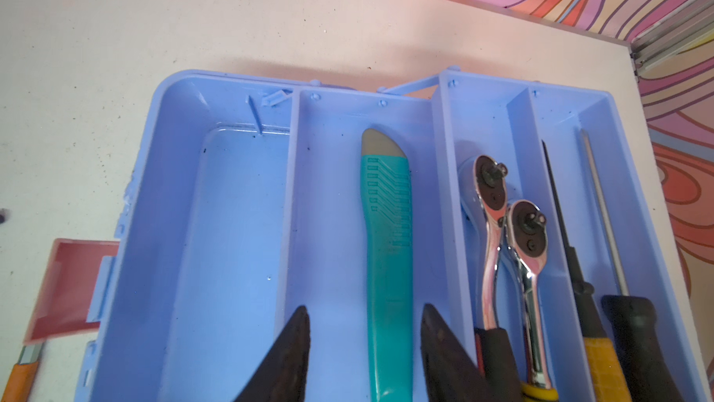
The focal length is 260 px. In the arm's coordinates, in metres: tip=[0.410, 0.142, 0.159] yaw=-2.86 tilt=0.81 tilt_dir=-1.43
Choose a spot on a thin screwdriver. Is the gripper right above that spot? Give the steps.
Thin screwdriver: at (630, 311)
Spot straight below the gripper: (340, 298)
Offset right in the image ≈ 0.147 m
Offset up in the image ≈ -0.004 m
Image right, in the arm's axes = (cos(yaw), sin(yaw)) = (cos(-2.86), sin(-2.86)) = (-0.961, -0.278)
Image up, in the arm's axes = (-sin(yaw), cos(yaw)) = (0.278, -0.961)
Move = offset right × image right + offset up × image up = 0.147 × (-0.961, -0.278) + (-0.004) × (0.278, -0.961) = (-0.142, -0.037) m
Goal = tip + move = (0.410, 0.142) + (-0.142, -0.037) = (0.268, 0.105) m
Length of the move = √((-0.142)² + (-0.037)²) = 0.147 m
Lined up (within 0.02 m)? 0.147 ≥ 0.02, so no
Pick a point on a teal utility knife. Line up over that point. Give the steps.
Teal utility knife: at (384, 166)
Spot straight below the gripper: (340, 298)
Offset right in the image ≈ 0.026 m
Offset up in the image ≈ 0.076 m
Image right, in the arm's axes = (cos(yaw), sin(yaw)) = (cos(-2.86), sin(-2.86)) = (-0.961, -0.278)
Image up, in the arm's axes = (-sin(yaw), cos(yaw)) = (0.278, -0.961)
Move = offset right × image right + offset up × image up = 0.026 × (-0.961, -0.278) + 0.076 × (0.278, -0.961) = (-0.004, -0.080) m
Goal = tip + move = (0.410, 0.142) + (-0.004, -0.080) = (0.406, 0.062) m
Length of the move = √((-0.004)² + (-0.080)²) = 0.080 m
Lined up before moving (within 0.02 m)? 0.080 ≥ 0.02, so no
